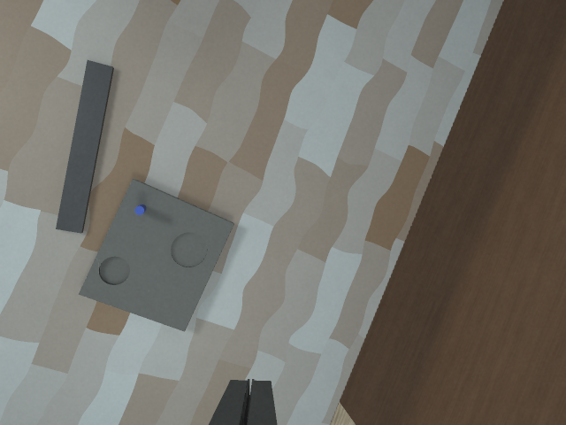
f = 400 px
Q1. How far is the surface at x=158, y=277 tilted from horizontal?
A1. 0 deg

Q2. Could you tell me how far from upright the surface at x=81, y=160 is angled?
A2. 90 deg

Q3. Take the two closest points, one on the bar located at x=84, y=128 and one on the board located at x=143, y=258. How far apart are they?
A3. 2.2 centimeters

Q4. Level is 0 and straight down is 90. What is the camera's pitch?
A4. 75 deg

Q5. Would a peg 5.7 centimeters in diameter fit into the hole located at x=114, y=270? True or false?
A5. false

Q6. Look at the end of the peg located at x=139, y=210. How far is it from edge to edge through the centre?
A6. 0.8 centimeters

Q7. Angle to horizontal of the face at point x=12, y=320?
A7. 0 deg

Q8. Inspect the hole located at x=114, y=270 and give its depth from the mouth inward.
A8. 0.5 centimeters

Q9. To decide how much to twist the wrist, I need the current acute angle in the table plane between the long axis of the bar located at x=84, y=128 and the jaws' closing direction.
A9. 79 deg

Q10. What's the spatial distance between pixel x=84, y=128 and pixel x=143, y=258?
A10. 13.8 centimeters

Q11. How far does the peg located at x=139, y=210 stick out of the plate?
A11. 2.6 centimeters

